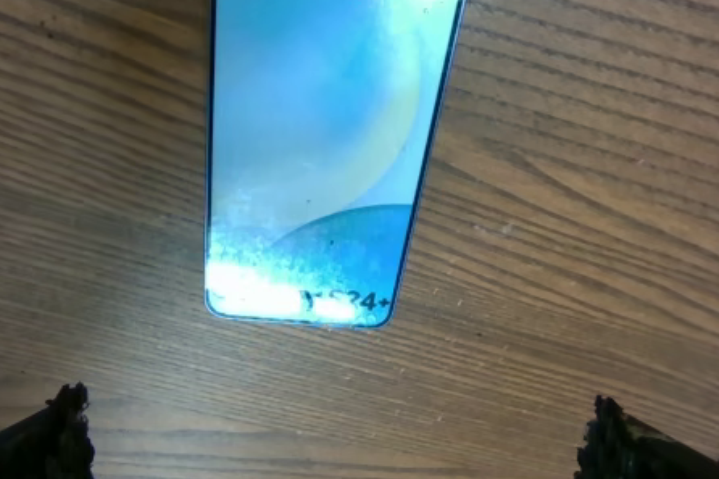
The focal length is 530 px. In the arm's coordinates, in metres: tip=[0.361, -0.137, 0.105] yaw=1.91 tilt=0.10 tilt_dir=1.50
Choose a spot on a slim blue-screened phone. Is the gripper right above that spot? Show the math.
Slim blue-screened phone: at (332, 36)
Where the gripper would land: (315, 203)
Error right in the image ~ 0.007 m
Error up in the image ~ 0.056 m
Image right, in the arm's axes = (cos(yaw), sin(yaw)) = (cos(1.91), sin(1.91)) = (-0.333, 0.943)
Image up, in the arm's axes = (-sin(yaw), cos(yaw)) = (-0.943, -0.333)
Move = error right * image right + error up * image up = 0.007 * (-0.333, 0.943) + 0.056 * (-0.943, -0.333) = (-0.055, -0.012) m
Goal = tip + move = (0.361, -0.137) + (-0.055, -0.012) = (0.306, -0.149) m
Distance to move = sqrt((-0.055)**2 + (-0.012)**2) = 0.056 m
Lined up (within 0.02 m)? 0.056 >= 0.02, so no
